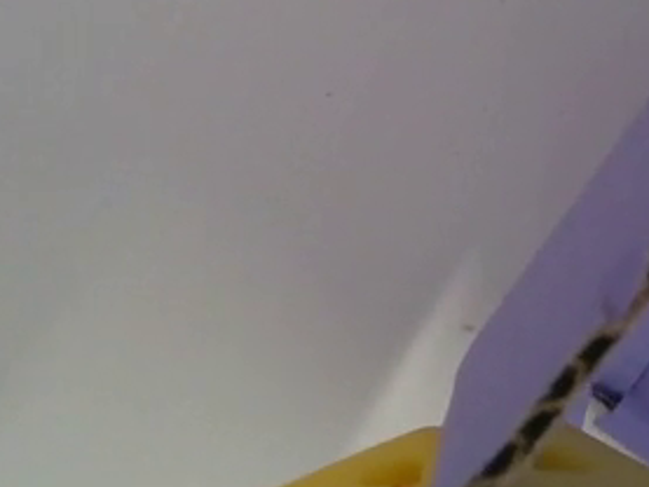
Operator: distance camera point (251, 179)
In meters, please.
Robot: 0.220 m
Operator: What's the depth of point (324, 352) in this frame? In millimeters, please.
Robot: 217 mm
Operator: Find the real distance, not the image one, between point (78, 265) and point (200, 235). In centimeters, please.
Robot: 2.8 cm
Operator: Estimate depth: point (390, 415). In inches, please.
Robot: 8.5 in
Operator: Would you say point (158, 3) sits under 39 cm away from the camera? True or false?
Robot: true
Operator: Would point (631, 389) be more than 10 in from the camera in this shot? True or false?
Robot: false
